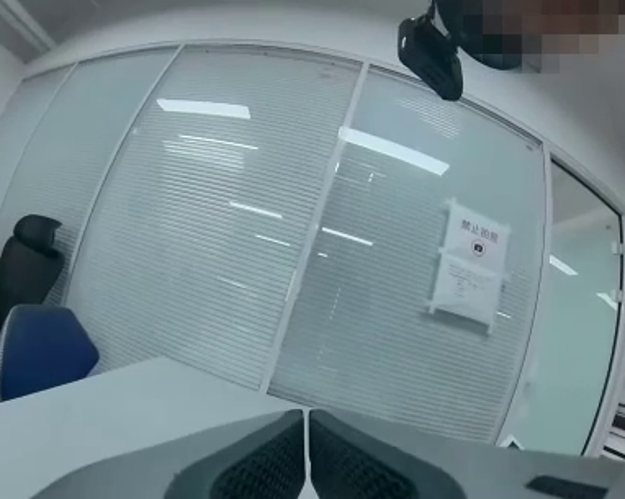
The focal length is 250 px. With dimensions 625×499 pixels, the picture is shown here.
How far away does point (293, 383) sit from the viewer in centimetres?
82.0

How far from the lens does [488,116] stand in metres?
1.105

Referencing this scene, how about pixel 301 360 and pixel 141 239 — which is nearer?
pixel 301 360

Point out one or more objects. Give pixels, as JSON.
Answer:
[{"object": "table", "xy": [33, 427]}]

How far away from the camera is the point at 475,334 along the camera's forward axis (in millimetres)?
868

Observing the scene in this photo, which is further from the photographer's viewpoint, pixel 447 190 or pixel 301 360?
pixel 447 190

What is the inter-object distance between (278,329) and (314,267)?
0.875 feet

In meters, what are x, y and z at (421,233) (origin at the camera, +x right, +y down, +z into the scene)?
(0.433, -0.073, 0.953)

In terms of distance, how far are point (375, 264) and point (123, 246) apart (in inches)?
42.12

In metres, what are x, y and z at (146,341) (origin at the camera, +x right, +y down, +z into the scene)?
(-0.682, 0.355, 0.844)

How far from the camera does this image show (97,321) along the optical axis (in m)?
0.858

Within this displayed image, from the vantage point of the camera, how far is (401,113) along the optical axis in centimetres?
107.8

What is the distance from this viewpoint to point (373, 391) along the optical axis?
81.6 centimetres

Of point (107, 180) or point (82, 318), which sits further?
point (107, 180)

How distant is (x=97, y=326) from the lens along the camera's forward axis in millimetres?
853

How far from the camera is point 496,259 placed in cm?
92.9

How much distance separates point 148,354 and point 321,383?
0.716 metres

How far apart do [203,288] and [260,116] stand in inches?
31.16
